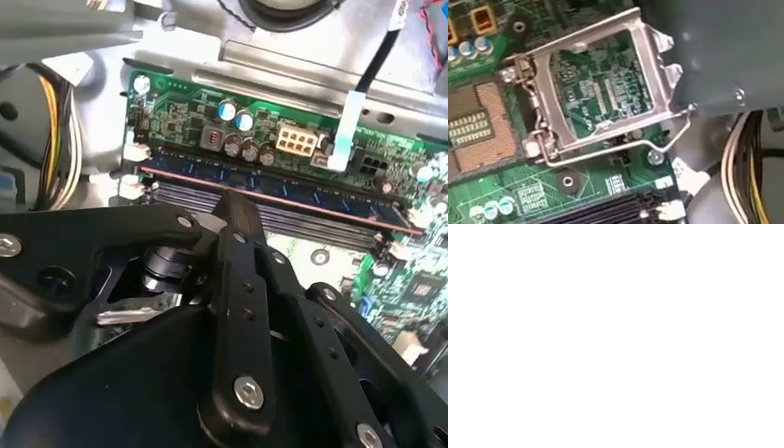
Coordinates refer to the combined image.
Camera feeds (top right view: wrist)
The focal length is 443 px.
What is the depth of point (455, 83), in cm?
20.1
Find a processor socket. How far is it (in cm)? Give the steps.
Location: (469, 129)
Edge pixels: (454, 90), (481, 171)
Size in pixels = sqrt((481 - 454)^2 + (171 - 90)^2) = 85 px
Real size: about 3.9 cm
Distance = focal length * real size / size in pixels = 443 * 3.9 / 85 = 20.3 cm
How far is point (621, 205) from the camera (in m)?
0.204
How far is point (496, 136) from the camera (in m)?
0.202
